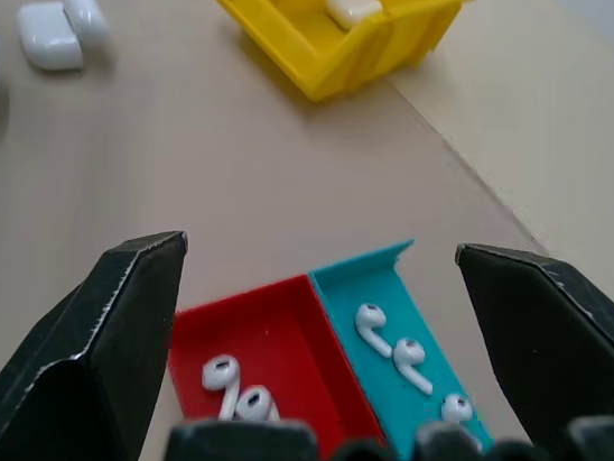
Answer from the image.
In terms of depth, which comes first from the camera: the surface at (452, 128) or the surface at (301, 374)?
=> surface at (301, 374)
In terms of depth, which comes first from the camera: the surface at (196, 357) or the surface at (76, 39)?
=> surface at (196, 357)
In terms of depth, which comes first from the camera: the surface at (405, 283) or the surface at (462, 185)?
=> surface at (405, 283)
